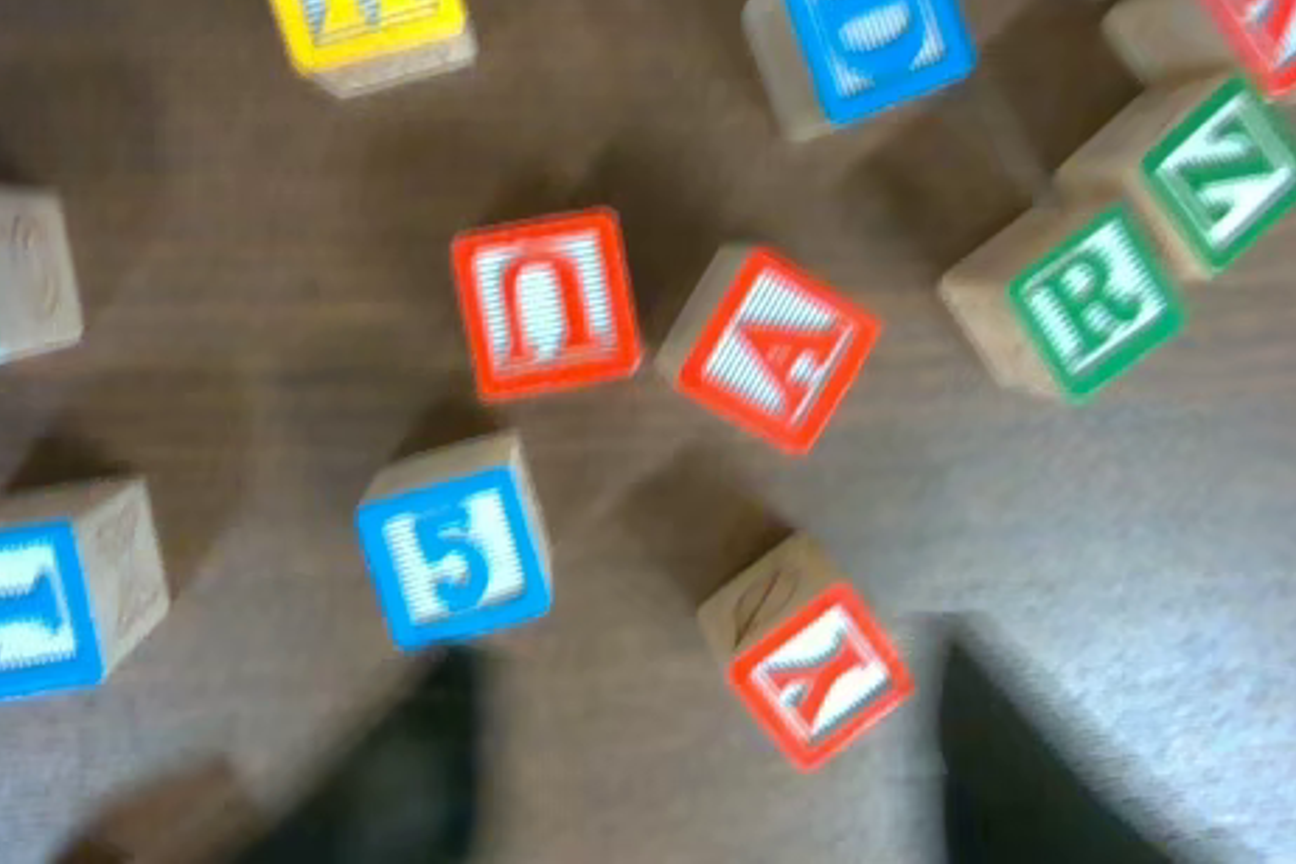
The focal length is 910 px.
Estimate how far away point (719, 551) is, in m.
0.21
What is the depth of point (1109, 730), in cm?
22.9
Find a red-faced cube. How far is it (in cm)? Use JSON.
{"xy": [540, 270], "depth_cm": 16.4}
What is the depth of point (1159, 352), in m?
0.22
